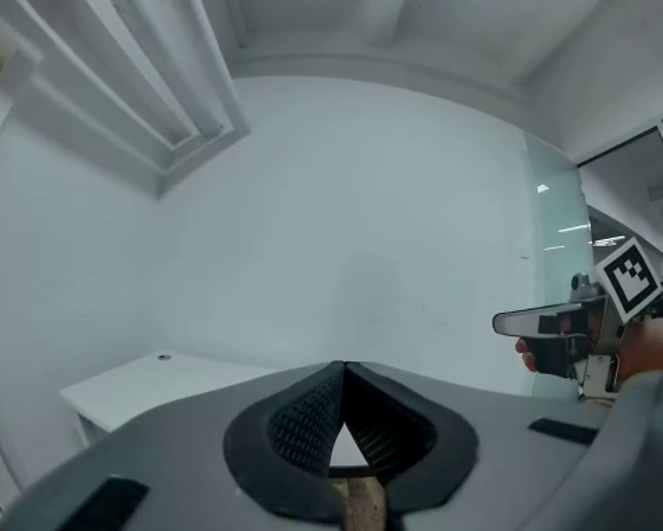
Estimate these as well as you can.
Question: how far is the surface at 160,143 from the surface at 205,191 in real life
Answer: 18.1 in

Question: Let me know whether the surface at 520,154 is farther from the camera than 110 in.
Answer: no

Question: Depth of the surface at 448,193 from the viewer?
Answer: 42.9 in

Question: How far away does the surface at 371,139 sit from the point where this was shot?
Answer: 43.3 in

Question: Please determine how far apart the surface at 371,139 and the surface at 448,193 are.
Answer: 21.8 in

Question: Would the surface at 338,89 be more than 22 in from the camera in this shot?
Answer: yes

